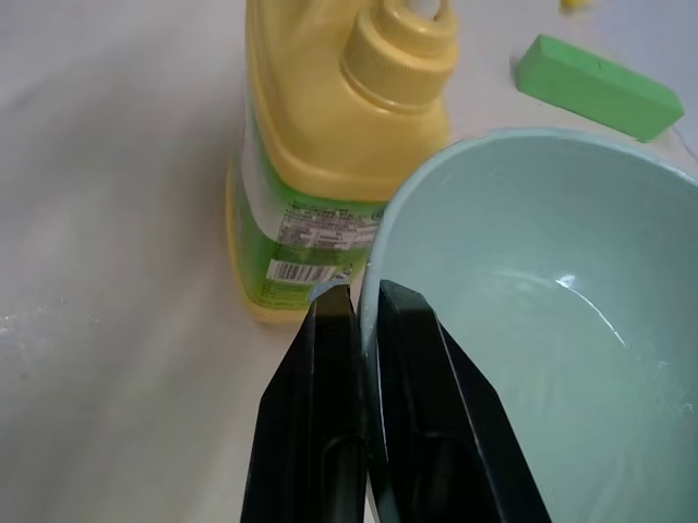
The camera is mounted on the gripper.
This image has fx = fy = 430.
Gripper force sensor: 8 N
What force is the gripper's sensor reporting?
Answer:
8 N
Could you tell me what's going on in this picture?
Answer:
A black gripper is at the rim of a pale blue-green bowl, with a yellow jug-like bottle and a green block nearby on a pale surface.
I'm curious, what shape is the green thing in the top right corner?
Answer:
It's a rectangular block with flat sides.
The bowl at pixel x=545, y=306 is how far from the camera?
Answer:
The depth of the bowl at pixel x=545, y=306 is 141 mm.
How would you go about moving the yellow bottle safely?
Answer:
Keep it upright and grip it firmly, in case there's liquid inside.
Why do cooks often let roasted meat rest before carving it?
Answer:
Resting helps the meat hold on to its juices when it's cut.
